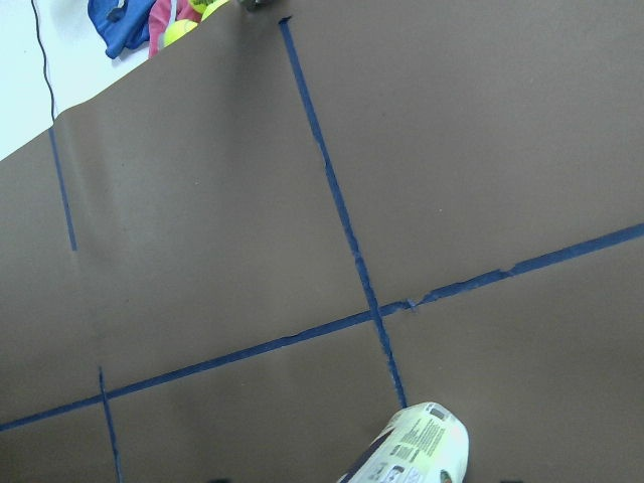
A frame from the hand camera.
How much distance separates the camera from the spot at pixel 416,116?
Seen from the camera, the spot at pixel 416,116 lies at a depth of 18.1 in.
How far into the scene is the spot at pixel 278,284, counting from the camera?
The spot at pixel 278,284 sits 20.4 in from the camera.
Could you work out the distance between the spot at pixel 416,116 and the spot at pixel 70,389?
Between the spot at pixel 416,116 and the spot at pixel 70,389, the distance is 23.1 in.
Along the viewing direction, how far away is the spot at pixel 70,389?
The camera is separated from the spot at pixel 70,389 by 25.6 in.
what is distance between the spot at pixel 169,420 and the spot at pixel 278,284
The real-world distance between the spot at pixel 169,420 and the spot at pixel 278,284 is approximately 9.0 in.
